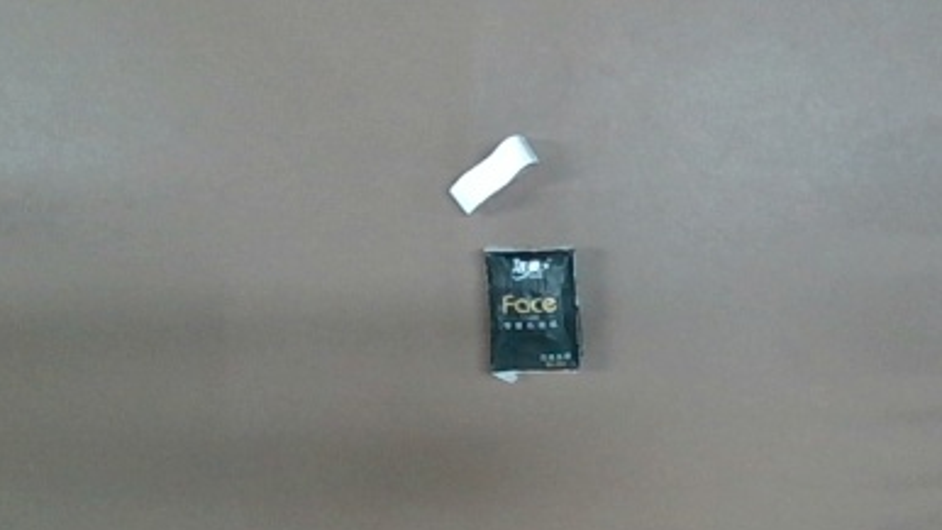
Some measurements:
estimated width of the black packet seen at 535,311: 5.2cm
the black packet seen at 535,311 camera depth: 55.6cm
